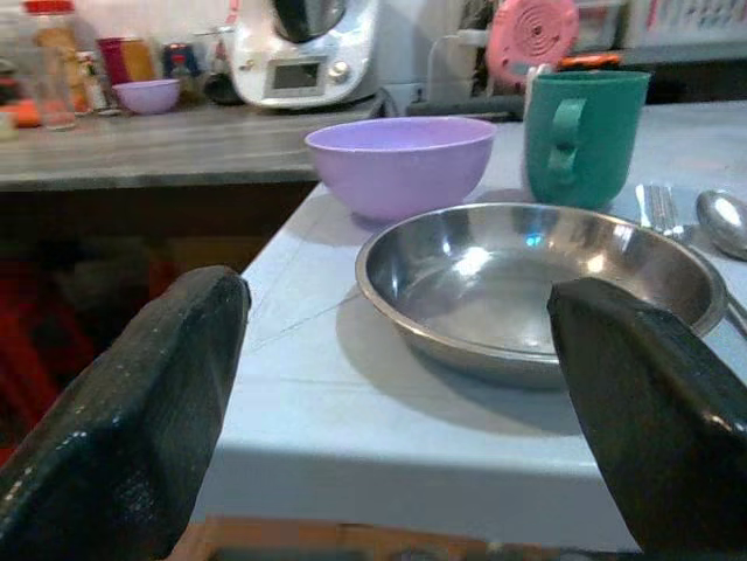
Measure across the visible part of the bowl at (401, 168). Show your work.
Physical size ≈ 12.1 cm
Edge pixels: (320, 174), (486, 162)
Size in pixels = sqrt((486 - 320)^2 + (174 - 162)^2) = 166 px
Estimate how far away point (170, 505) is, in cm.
6.6
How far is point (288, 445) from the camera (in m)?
0.179
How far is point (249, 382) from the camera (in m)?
0.209
